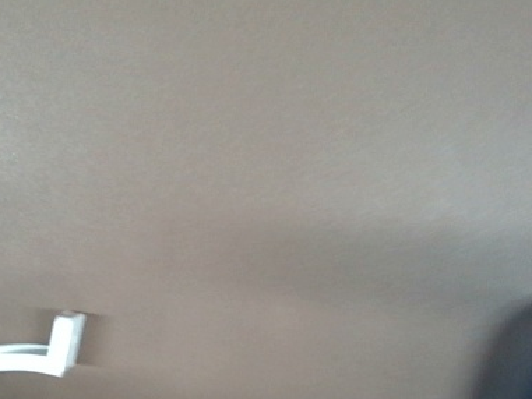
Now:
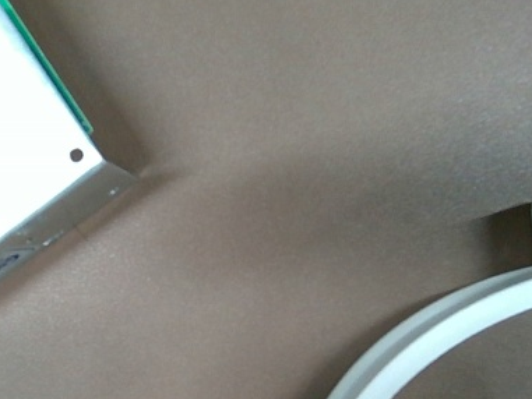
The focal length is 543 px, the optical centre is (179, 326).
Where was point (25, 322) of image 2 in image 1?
out of view
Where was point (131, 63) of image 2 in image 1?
out of view
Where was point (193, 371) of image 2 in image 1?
out of view
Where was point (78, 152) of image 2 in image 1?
out of view
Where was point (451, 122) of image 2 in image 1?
[40, 247]
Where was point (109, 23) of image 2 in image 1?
out of view
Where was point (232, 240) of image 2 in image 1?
out of view
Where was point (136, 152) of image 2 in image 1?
out of view
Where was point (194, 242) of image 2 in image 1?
out of view
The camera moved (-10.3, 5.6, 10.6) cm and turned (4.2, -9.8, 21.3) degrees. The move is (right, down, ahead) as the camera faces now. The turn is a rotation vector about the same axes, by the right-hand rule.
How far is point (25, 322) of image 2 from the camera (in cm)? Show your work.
In image 1: out of view, so can't triangulate
Depth by eye ~ 17.3 cm
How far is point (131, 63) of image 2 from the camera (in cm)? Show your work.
In image 1: out of view, so can't triangulate
Depth by eye ~ 15.7 cm
